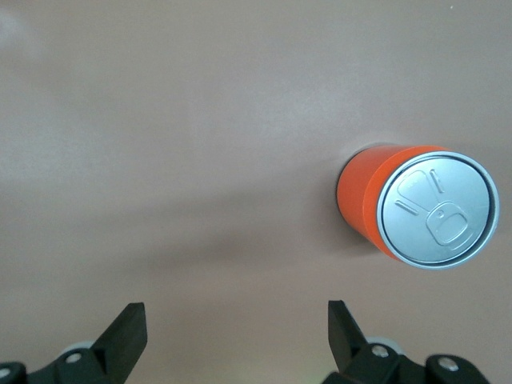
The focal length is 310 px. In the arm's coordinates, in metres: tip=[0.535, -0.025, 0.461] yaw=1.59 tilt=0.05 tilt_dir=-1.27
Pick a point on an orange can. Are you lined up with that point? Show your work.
Orange can: at (424, 202)
Where the gripper would land: (261, 192)
Gap right in the picture ~ 0.225 m
Gap up in the picture ~ 0.011 m (measured in the arm's xy plane; from this camera angle, the point appears below the landing spot)
Picture right, in the arm's axes = (cos(yaw), sin(yaw)) = (cos(1.59), sin(1.59)) = (-0.019, 1.000)
Picture up, in the arm's axes = (-sin(yaw), cos(yaw)) = (-1.000, -0.019)
Move = gap right * picture right + gap up * picture up = 0.225 * (-0.019, 1.000) + 0.011 * (-1.000, -0.019) = (-0.015, 0.225) m
Goal = tip + move = (0.535, -0.025) + (-0.015, 0.225) = (0.520, 0.200) m
Distance to move = sqrt((-0.015)**2 + 0.225**2) = 0.225 m
Lined up (within 0.02 m)? 0.225 >= 0.02, so no
